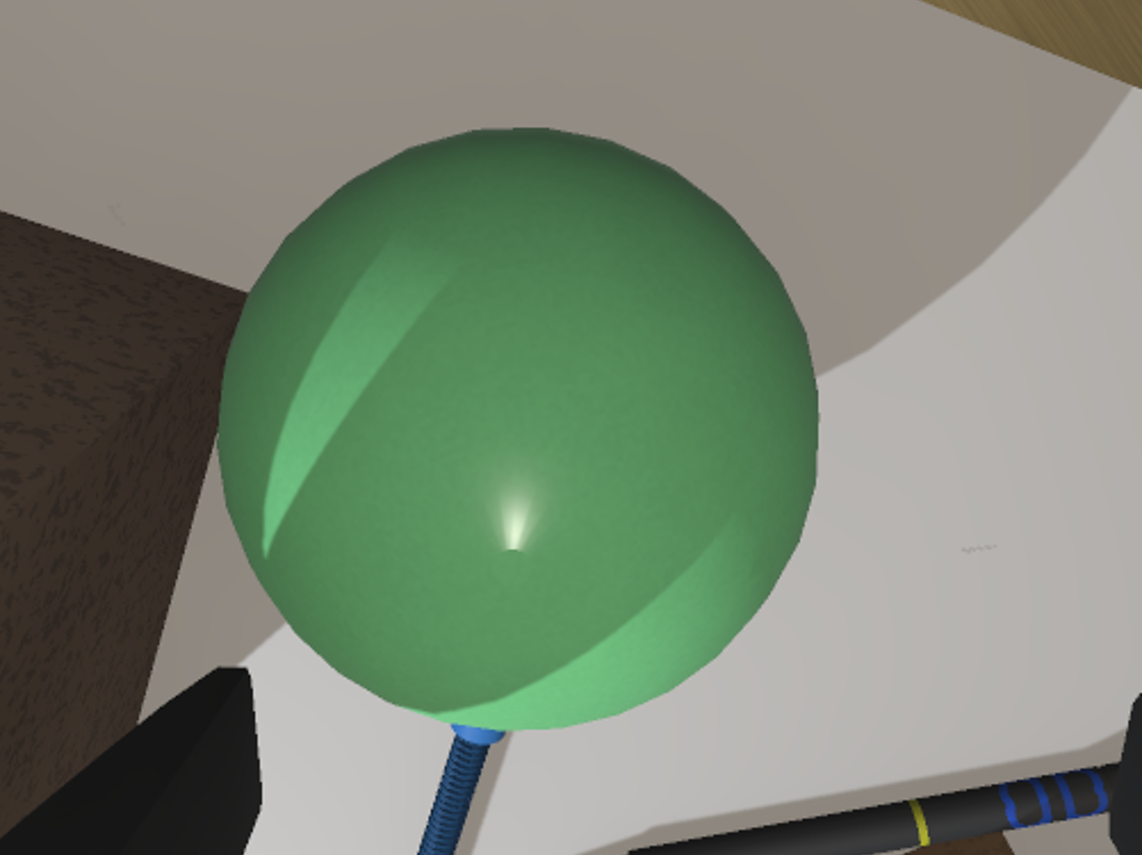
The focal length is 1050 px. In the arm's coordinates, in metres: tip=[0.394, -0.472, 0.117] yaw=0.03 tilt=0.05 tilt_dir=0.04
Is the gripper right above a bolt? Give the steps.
Bolt: at (447, 817)
Spot straight below the gripper: (644, 522)
Offset right in the picture ≈ -0.030 m
Offset up in the picture ≈ -0.049 m
Picture right, in the arm's axes = (cos(yaw), sin(yaw)) = (cos(0.03), sin(0.03)) = (1.000, 0.030)
Picture up, in the arm's axes = (-sin(yaw), cos(yaw)) = (-0.030, 1.000)
Move = offset right * picture right + offset up * picture up = -0.030 * (1.000, 0.030) + (-0.049) * (-0.030, 1.000) = (-0.029, -0.050) m
Goal = tip + move = (0.394, -0.472) + (-0.029, -0.050) = (0.365, -0.522) m
Distance to move = sqrt((-0.029)^2 + (-0.050)^2) = 0.058 m
Lined up (within 0.02 m)? 0.058 >= 0.02, so no
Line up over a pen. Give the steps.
Pen: at (851, 833)
Spot straight below the gripper: (644, 522)
Offset right in the picture ≈ 0.035 m
Offset up in the picture ≈ -0.054 m
Picture right, in the arm's axes = (cos(yaw), sin(yaw)) = (cos(0.03), sin(0.03)) = (1.000, 0.030)
Picture up, in the arm's axes = (-sin(yaw), cos(yaw)) = (-0.030, 1.000)
Move = offset right * picture right + offset up * picture up = 0.035 * (1.000, 0.030) + (-0.054) * (-0.030, 1.000) = (0.037, -0.053) m
Goal = tip + move = (0.394, -0.472) + (0.037, -0.053) = (0.431, -0.525) m
Distance to move = sqrt(0.037^2 + (-0.053)^2) = 0.065 m
Already lined up (within 0.02 m)? 0.065 >= 0.02, so no
